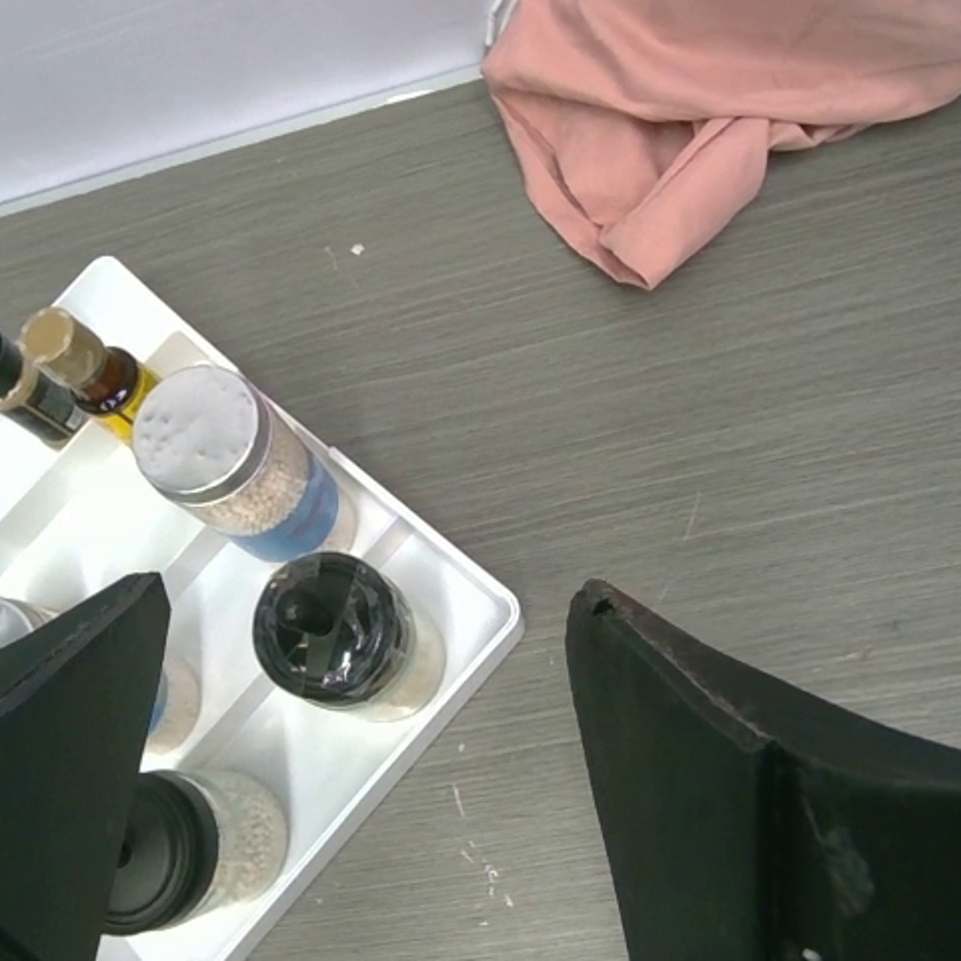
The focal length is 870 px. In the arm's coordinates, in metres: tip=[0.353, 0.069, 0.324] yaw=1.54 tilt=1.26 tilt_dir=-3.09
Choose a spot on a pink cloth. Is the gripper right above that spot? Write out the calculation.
Pink cloth: at (653, 91)
Going straight down, the gripper lands at: (527, 750)
Gap right in the image ≈ 0.096 m
Gap up in the image ≈ 0.328 m
Image right, in the arm's axes = (cos(yaw), sin(yaw)) = (cos(1.54), sin(1.54)) = (0.031, 1.000)
Image up, in the arm's axes = (-sin(yaw), cos(yaw)) = (-1.000, 0.031)
Move = gap right × image right + gap up × image up = 0.096 × (0.031, 1.000) + 0.328 × (-1.000, 0.031) = (-0.325, 0.106) m
Target = tip + move = (0.353, 0.069) + (-0.325, 0.106) = (0.028, 0.175) m
Distance to move = √((-0.325)² + 0.106²) = 0.342 m
Lined up (within 0.02 m)? 0.342 ≥ 0.02, so no
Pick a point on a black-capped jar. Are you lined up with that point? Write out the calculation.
Black-capped jar: at (347, 645)
Going straight down, the gripper lands at: (527, 750)
Gap right in the image ≈ -0.058 m
Gap up in the image ≈ 0.032 m
Image right, in the arm's axes = (cos(yaw), sin(yaw)) = (cos(1.54), sin(1.54)) = (0.031, 1.000)
Image up, in the arm's axes = (-sin(yaw), cos(yaw)) = (-1.000, 0.031)
Move = gap right × image right + gap up × image up = -0.058 × (0.031, 1.000) + 0.032 × (-1.000, 0.031) = (-0.034, -0.057) m
Target = tip + move = (0.353, 0.069) + (-0.034, -0.057) = (0.319, 0.012) m
Distance to move = √((-0.034)² + (-0.057)²) = 0.066 m
Lined up (within 0.02 m)? 0.066 ≥ 0.02, so no
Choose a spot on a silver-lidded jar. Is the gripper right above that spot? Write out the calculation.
Silver-lidded jar: at (225, 455)
Going straight down, the gripper lands at: (527, 750)
Gap right in the image ≈ -0.098 m
Gap up in the image ≈ 0.103 m
Image right, in the arm's axes = (cos(yaw), sin(yaw)) = (cos(1.54), sin(1.54)) = (0.031, 1.000)
Image up, in the arm's axes = (-sin(yaw), cos(yaw)) = (-1.000, 0.031)
Move = gap right × image right + gap up × image up = -0.098 × (0.031, 1.000) + 0.103 × (-1.000, 0.031) = (-0.106, -0.095) m
Target = tip + move = (0.353, 0.069) + (-0.106, -0.095) = (0.247, -0.026) m
Distance to move = √((-0.106)² + (-0.095)²) = 0.142 m
Lined up (within 0.02 m)? 0.142 ≥ 0.02, so no
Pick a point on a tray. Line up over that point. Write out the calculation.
Tray: at (77, 521)
Going straight down, the gripper lands at: (527, 750)
Gap right in the image ≈ -0.261 m
Gap up in the image ≈ 0.140 m
Image right, in the arm's axes = (cos(yaw), sin(yaw)) = (cos(1.54), sin(1.54)) = (0.031, 1.000)
Image up, in the arm's axes = (-sin(yaw), cos(yaw)) = (-1.000, 0.031)
Move = gap right × image right + gap up × image up = -0.261 × (0.031, 1.000) + 0.140 × (-1.000, 0.031) = (-0.148, -0.257) m
Target = tip + move = (0.353, 0.069) + (-0.148, -0.257) = (0.205, -0.188) m
Distance to move = √((-0.148)² + (-0.257)²) = 0.297 m
Lined up to begin with (within 0.02 m)? 0.297 ≥ 0.02, so no
